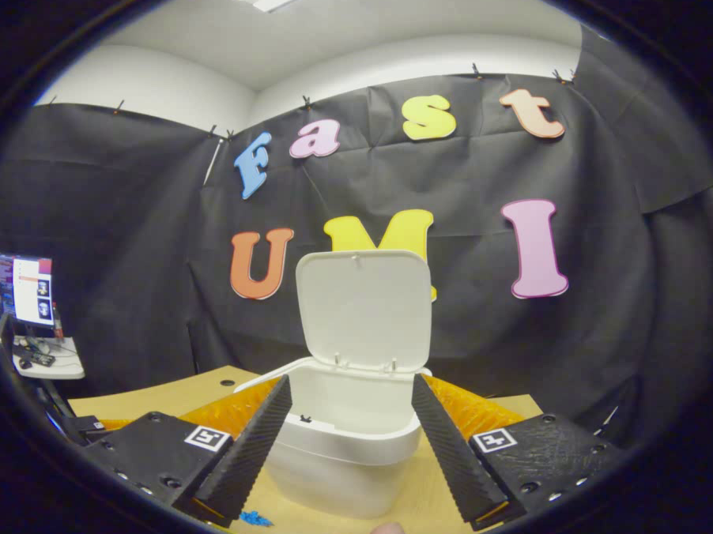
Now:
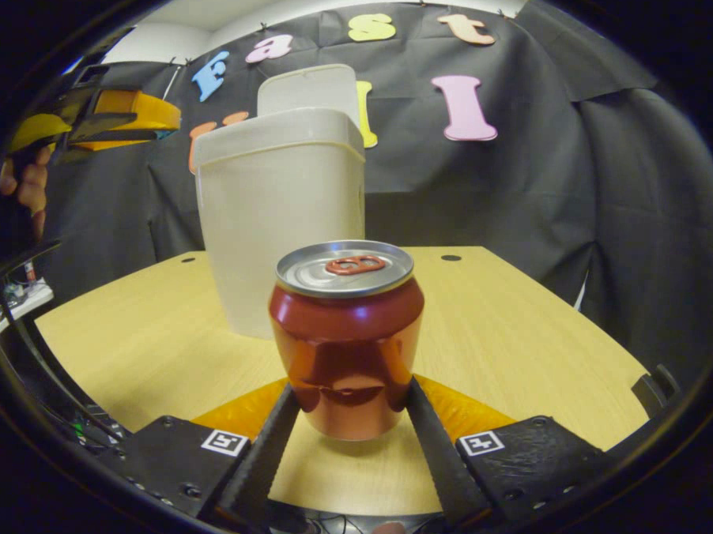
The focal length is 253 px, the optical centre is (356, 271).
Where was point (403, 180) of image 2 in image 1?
[462, 346]
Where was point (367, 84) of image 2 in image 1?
[429, 214]
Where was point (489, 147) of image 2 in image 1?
[557, 299]
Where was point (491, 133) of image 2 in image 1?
[562, 285]
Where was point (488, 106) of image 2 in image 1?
[560, 244]
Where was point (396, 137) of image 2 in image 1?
[458, 292]
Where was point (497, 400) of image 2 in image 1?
out of view
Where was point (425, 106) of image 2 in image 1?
[493, 248]
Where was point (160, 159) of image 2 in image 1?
[200, 261]
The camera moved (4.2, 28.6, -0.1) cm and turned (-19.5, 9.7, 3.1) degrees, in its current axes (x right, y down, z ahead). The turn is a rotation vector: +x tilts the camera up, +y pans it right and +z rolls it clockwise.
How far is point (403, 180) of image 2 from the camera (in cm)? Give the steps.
Match in image 1: (462, 346)
Lens distortion: too large to triangulate
Depth ≈ 69.1 cm
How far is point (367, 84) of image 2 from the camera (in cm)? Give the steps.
Match in image 1: (429, 214)
Lens distortion: too large to triangulate
Depth ≈ 60.8 cm
